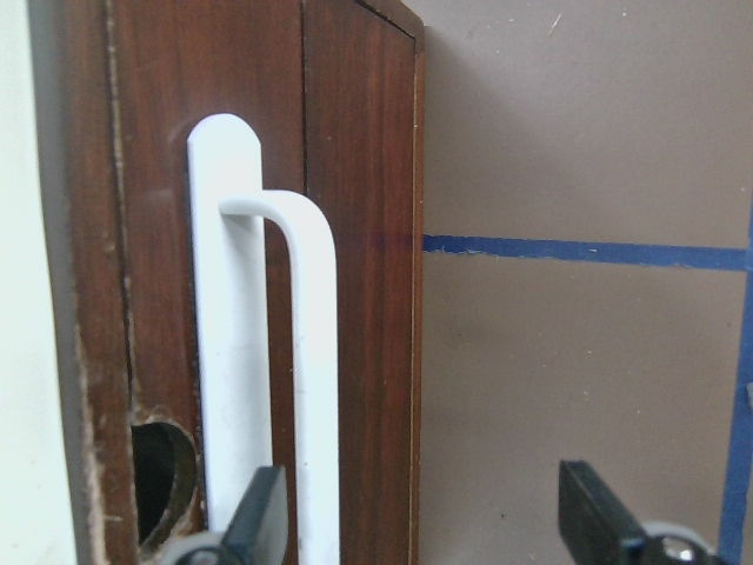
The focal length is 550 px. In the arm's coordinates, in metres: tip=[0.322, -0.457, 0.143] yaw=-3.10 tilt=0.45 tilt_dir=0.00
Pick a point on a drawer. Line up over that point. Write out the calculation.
Drawer: pixel (359, 237)
Where the gripper would land: (521, 368)
Offset right in the image ~ -0.054 m
Offset up in the image ~ 0.071 m
Image right, in the arm's axes = (cos(yaw), sin(yaw)) = (cos(-3.10), sin(-3.10)) = (-0.999, -0.042)
Image up, in the arm's axes = (-sin(yaw), cos(yaw)) = (0.042, -0.999)
Move = offset right * image right + offset up * image up = -0.054 * (-0.999, -0.042) + 0.071 * (0.042, -0.999) = (0.057, -0.069) m
Target = tip + move = (0.322, -0.457) + (0.057, -0.069) = (0.379, -0.526) m
Distance to move = sqrt(0.057**2 + (-0.069)**2) = 0.089 m
Lined up before moving (within 0.02 m)? 0.089 >= 0.02, so no
